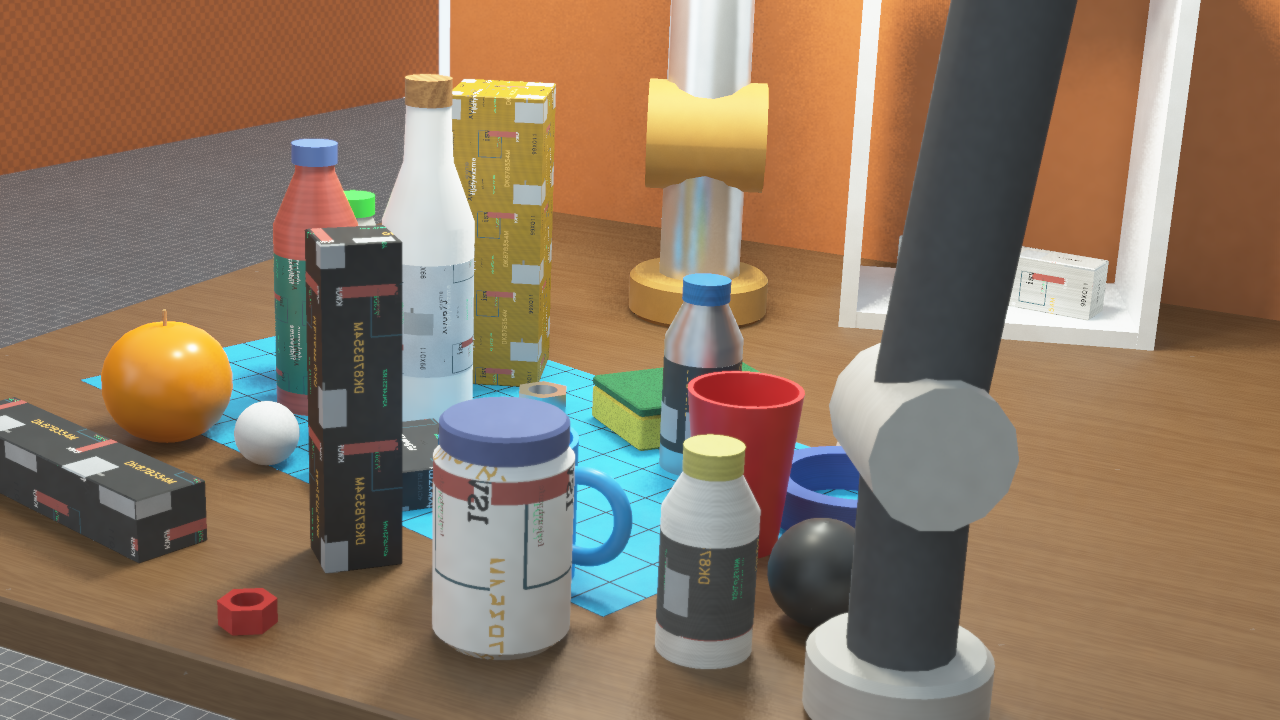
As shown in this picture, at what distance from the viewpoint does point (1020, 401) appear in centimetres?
127.8

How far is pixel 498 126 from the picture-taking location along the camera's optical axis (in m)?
1.21

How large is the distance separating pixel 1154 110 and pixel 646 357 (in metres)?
0.46

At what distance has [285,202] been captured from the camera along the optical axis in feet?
3.80

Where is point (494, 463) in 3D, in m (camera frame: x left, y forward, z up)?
(0.068, 0.828, -0.049)

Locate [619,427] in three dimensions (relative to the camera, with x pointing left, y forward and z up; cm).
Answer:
(1.4, 116.7, -4.5)

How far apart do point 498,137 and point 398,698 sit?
0.50 m

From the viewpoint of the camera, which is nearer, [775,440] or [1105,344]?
[775,440]

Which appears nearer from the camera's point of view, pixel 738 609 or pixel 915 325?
pixel 915 325

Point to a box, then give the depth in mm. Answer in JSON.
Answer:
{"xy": [508, 221], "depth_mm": 1226}

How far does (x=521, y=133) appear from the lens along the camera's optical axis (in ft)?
3.96

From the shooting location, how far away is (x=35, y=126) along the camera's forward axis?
16.222 ft

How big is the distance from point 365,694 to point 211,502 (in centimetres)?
25.7

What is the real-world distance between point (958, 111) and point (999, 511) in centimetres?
40.9

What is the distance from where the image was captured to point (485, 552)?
0.84 m

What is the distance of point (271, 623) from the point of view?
885 mm

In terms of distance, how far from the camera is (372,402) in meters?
0.93

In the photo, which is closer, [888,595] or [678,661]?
[888,595]
